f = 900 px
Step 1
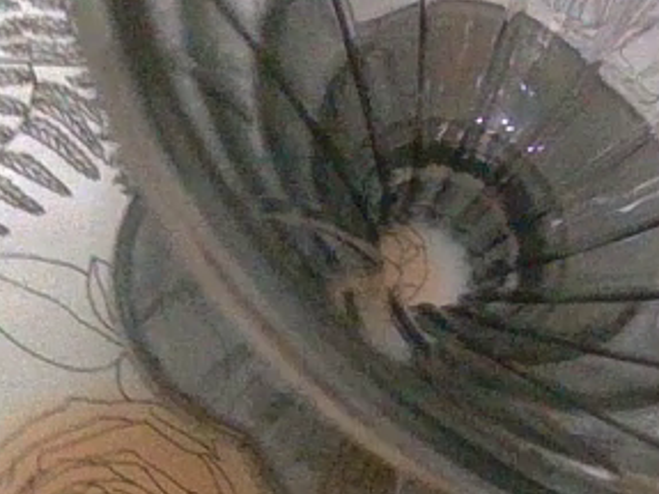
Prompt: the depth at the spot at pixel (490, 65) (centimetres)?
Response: Its depth is about 14.2 centimeters.

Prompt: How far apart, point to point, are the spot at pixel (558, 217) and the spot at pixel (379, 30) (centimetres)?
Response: 4.3 centimeters or so.

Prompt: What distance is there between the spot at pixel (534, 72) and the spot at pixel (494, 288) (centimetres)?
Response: ~3.7 centimeters

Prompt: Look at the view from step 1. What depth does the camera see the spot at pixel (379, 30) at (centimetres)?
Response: Depth: 13.4 centimeters.

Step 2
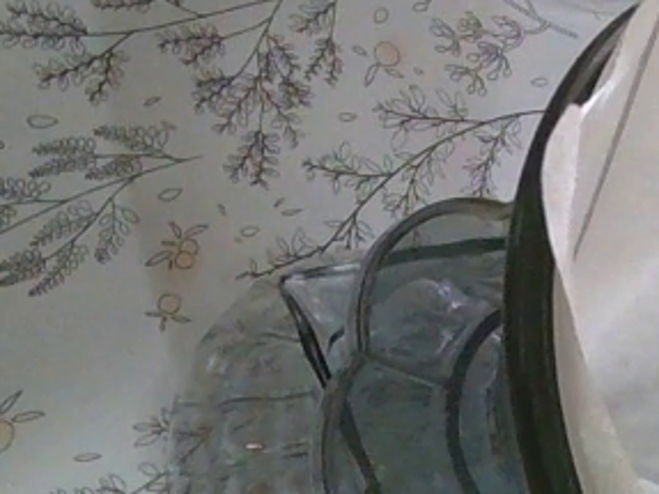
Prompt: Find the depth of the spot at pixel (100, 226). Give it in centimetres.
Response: Approximately 24.9 centimeters.

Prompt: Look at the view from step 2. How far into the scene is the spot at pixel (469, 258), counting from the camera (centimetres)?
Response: The depth is 16.3 centimeters.

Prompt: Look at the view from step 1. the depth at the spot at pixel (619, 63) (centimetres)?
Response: Maybe 13.7 centimeters.

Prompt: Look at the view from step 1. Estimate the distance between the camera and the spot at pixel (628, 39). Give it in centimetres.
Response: It's roughly 13.5 centimeters from the lens.

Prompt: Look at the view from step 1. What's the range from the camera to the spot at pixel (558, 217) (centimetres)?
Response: Looks like 14.7 centimeters.

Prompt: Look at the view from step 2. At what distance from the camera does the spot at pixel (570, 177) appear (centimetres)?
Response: The camera is 8.9 centimeters from the spot at pixel (570, 177).

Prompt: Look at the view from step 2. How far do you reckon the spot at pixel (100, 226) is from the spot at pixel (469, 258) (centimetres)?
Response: Straight line: 12.1 centimeters.

